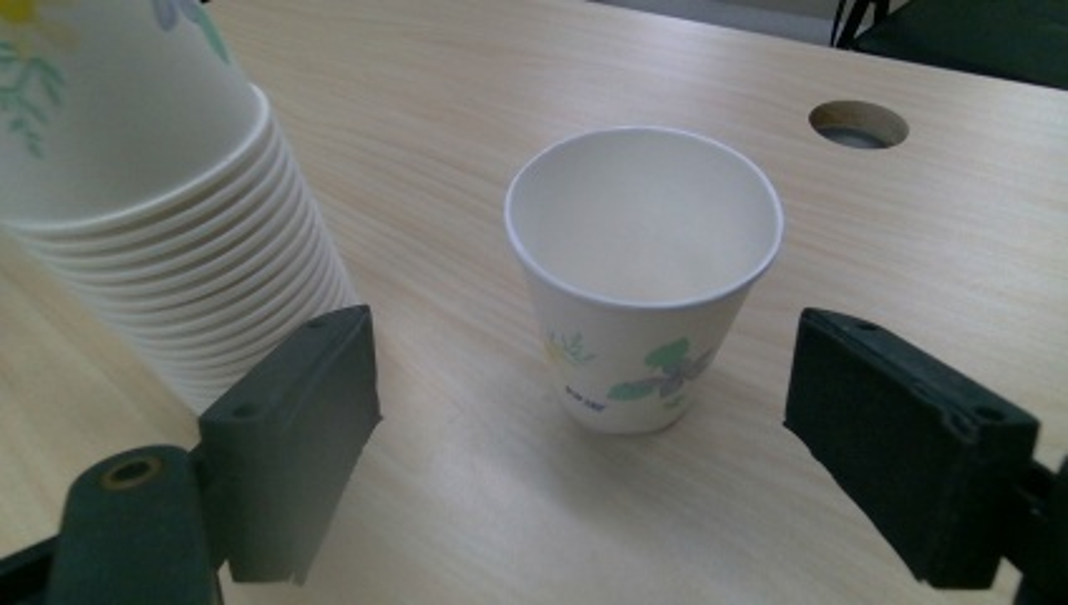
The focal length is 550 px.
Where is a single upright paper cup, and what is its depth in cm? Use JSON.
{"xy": [646, 270], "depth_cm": 19.8}
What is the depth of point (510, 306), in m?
0.230
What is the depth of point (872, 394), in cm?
7.9
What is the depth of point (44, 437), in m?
0.204
